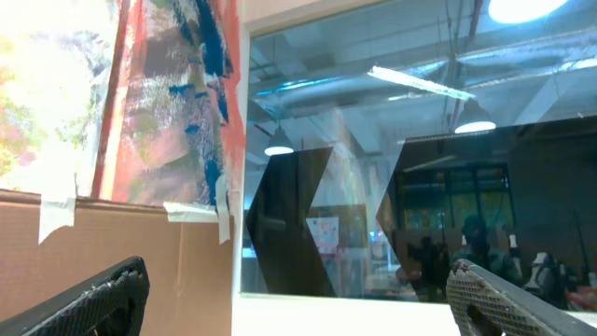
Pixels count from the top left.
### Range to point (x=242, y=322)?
Roughly 84.9 centimeters.

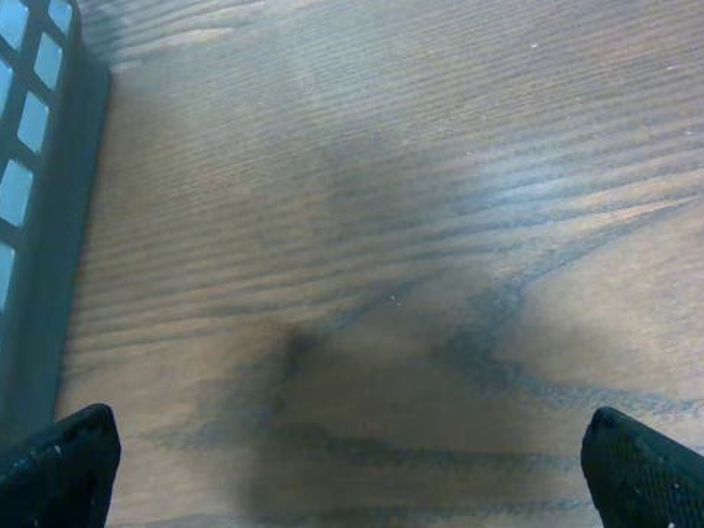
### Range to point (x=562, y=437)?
Roughly 16.2 centimeters.

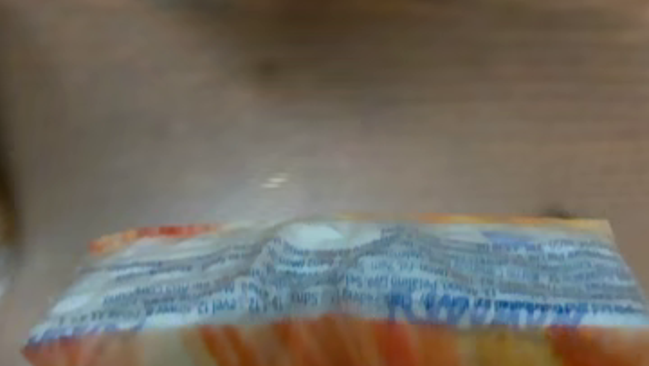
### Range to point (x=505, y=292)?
Roughly 6.3 centimeters.

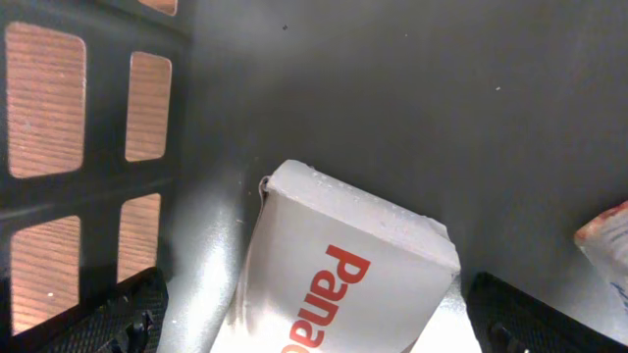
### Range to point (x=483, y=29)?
Roughly 8.1 centimeters.

